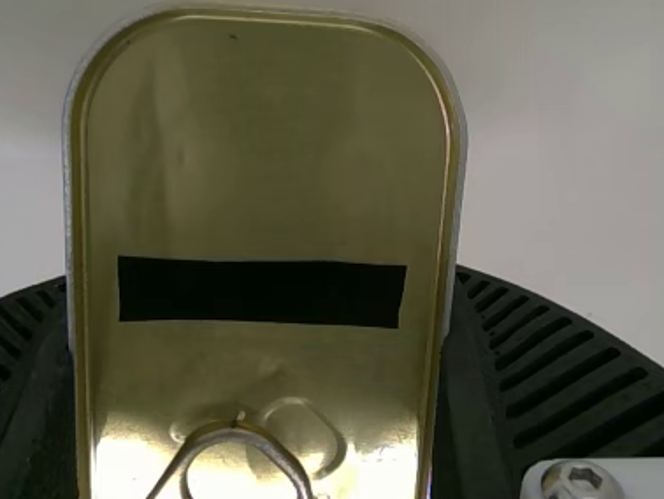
Operator: Is the spot at column 390, row 385 less than 200 mm from the camera?
Robot: yes
Operator: What's the z-distance of the SPAM tin seen at column 260, row 173 from the camera? [mm] Tell me briefly.
Robot: It's 95 mm away.
Operator: Say which is more distant from the camera: the spot at column 81, row 473 or the spot at column 640, row 478. Tell me briefly.
Robot: Probably the spot at column 81, row 473.
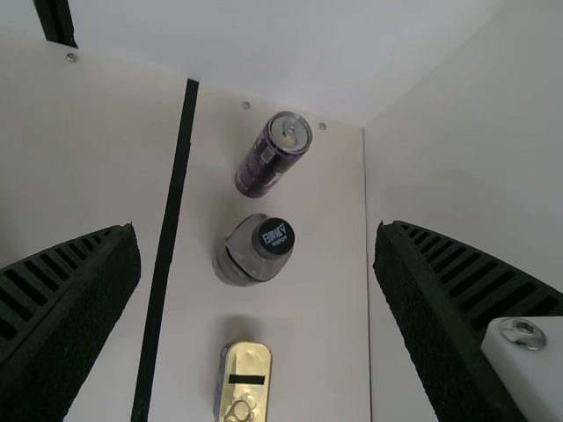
Operator: Is the bottle seen at column 251, row 251 less than 200 mm from the camera?
Robot: no
Operator: What's the z-distance of the spot at column 59, row 301 from the camera? [mm] Tell me briefly.
Robot: It's 76 mm away.
Operator: Say which is more distant from the camera: the spot at column 220, row 264 or the spot at column 375, row 317. Tell me briefly.
Robot: Probably the spot at column 375, row 317.
